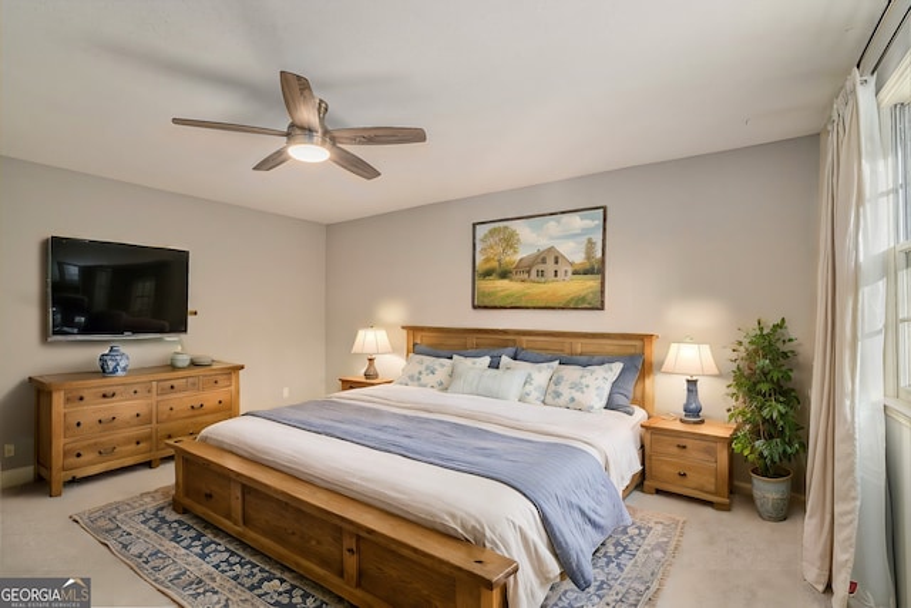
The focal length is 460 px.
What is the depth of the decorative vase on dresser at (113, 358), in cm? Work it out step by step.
Opposite edges: (97, 360), (129, 360)
Real size ≈ 26.5 cm
Size in pixels = 129 − 97 = 32 px
Depth = focal length × real size ÷ size in pixels = 460 × 26.5 ÷ 32 = 380.9 cm
